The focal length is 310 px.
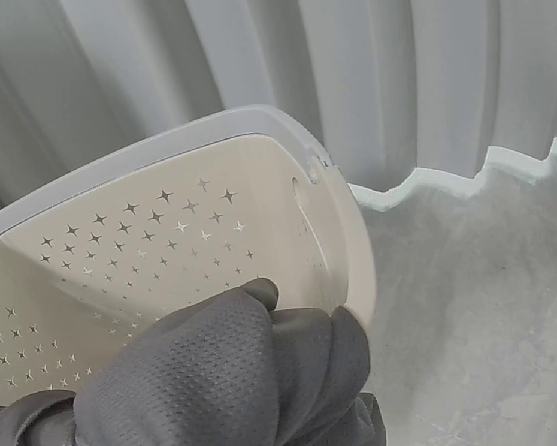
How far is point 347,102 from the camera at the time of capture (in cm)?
60.7

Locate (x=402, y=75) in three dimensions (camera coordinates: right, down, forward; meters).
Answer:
(0.233, -0.275, 0.568)

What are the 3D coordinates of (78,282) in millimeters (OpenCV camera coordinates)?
(-257, 68, 343)

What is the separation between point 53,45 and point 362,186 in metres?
0.69

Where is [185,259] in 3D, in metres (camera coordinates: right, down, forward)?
(-0.108, 0.040, 0.352)

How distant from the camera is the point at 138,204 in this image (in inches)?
11.99

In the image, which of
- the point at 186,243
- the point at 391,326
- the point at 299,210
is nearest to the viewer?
the point at 299,210

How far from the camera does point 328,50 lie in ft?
1.82

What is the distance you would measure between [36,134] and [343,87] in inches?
23.44

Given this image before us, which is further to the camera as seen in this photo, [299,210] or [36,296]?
[36,296]

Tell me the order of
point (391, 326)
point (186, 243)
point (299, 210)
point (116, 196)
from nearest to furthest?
point (299, 210) < point (116, 196) < point (186, 243) < point (391, 326)

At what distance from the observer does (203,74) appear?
0.55 m

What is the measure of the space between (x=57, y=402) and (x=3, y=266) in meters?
0.27

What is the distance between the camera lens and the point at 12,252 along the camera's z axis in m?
0.29

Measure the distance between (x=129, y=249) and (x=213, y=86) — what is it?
1.246 feet

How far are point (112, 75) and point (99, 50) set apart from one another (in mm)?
56

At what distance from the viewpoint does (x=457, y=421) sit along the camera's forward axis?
0.34 meters

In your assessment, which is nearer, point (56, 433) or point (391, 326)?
point (56, 433)

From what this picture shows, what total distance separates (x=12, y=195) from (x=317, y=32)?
0.70 meters

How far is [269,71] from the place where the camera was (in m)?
0.52

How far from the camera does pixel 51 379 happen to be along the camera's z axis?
0.30m

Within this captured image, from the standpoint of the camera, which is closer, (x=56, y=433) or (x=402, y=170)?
(x=56, y=433)

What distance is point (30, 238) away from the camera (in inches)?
11.59
